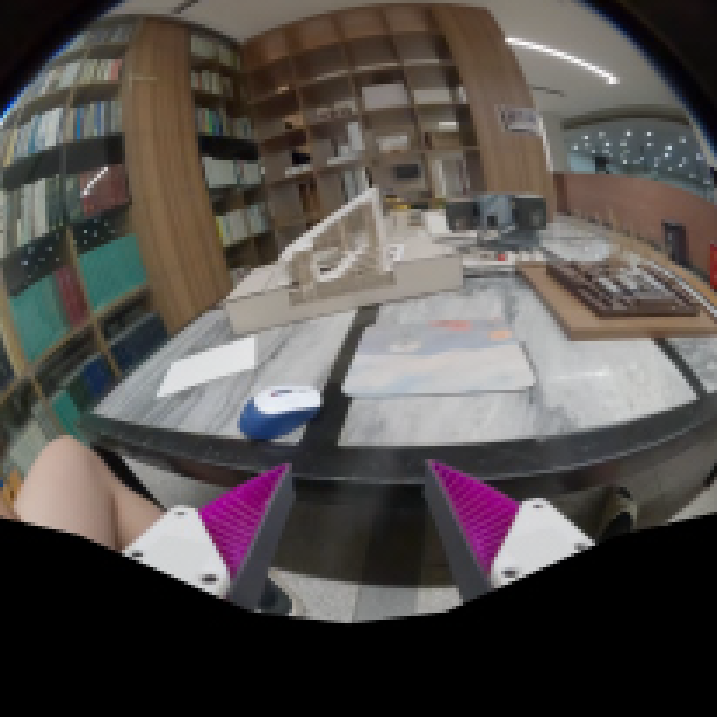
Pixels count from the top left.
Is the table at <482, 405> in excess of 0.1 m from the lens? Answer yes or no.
yes
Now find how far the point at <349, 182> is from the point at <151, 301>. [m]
approx 6.22 m
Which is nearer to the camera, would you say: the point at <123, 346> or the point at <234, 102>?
The point at <123, 346> is closer to the camera.
